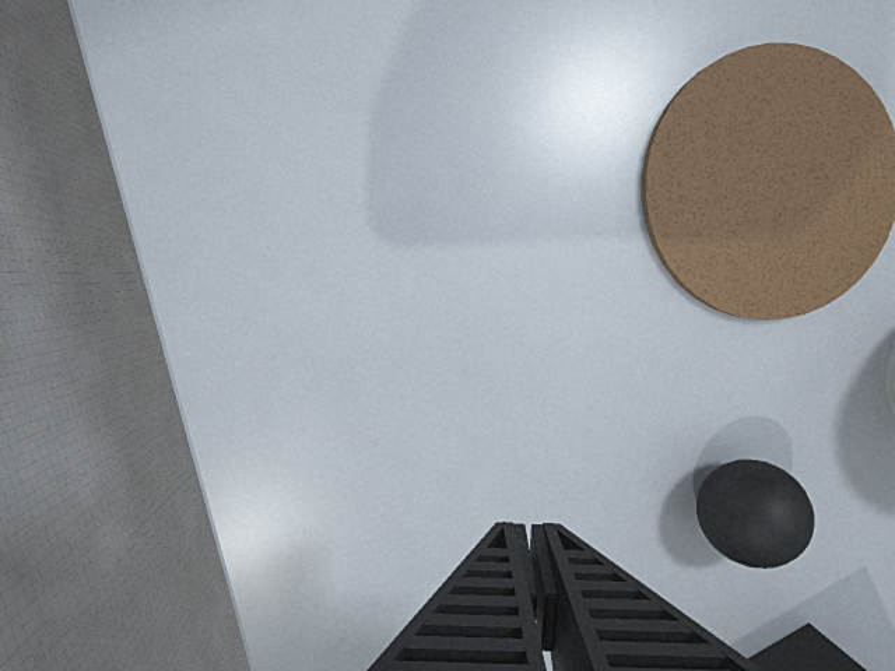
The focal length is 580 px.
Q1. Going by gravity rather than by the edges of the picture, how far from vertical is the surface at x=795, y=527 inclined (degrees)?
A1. About 79°

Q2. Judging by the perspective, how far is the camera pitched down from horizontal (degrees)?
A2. About 82°

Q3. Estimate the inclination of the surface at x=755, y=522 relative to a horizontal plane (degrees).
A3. About 34°

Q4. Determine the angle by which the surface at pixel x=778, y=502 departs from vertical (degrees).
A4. About 56°

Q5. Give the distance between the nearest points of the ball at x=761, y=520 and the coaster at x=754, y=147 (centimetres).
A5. About 4.9 cm

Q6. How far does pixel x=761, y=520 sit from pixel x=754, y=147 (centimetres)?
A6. About 12.3 cm

